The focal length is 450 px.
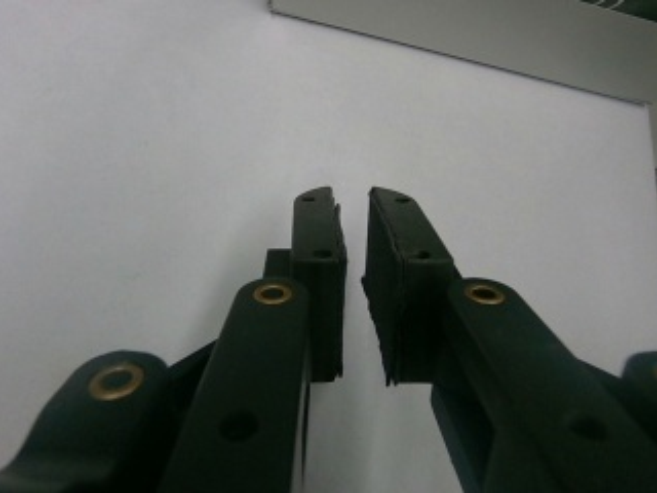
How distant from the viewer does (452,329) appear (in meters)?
0.07

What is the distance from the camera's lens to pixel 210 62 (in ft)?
0.48

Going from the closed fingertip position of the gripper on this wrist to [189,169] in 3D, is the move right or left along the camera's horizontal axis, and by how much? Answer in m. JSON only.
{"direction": "left", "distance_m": 0.044}

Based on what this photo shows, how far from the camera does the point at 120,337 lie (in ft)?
0.36

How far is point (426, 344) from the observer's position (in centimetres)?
8.1

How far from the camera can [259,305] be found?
0.07 m

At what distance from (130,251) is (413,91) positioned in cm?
11.2

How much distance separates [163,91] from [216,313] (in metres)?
0.07

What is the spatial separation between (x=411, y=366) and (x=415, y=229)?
0.03 meters

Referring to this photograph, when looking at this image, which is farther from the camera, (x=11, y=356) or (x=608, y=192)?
(x=608, y=192)

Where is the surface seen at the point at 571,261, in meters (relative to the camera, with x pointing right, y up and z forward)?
(0.081, -0.005, 0.149)

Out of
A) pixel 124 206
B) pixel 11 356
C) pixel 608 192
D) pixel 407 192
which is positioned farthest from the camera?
pixel 608 192

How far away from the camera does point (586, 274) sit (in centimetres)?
15.0

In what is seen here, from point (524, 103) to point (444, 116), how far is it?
3.7 cm

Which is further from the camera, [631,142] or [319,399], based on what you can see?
[631,142]

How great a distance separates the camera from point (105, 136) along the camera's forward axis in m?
0.13

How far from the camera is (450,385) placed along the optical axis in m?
0.07

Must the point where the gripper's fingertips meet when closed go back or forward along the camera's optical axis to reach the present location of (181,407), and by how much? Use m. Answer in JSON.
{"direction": "back", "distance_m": 0.044}

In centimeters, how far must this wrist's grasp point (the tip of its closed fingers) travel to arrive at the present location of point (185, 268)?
4.5

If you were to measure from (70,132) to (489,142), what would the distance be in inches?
5.42

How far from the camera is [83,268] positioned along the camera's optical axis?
0.372ft

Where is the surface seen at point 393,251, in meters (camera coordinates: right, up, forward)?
(0.012, -0.001, 0.081)

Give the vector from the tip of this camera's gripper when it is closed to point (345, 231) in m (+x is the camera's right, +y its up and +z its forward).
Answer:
(0.002, 0.000, 0.023)

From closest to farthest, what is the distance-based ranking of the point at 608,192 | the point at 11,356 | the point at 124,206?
the point at 11,356 < the point at 124,206 < the point at 608,192

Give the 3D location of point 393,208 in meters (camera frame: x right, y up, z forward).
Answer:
(0.014, 0.008, 0.095)

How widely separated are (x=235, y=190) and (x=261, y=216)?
1.2cm

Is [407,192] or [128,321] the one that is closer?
[128,321]
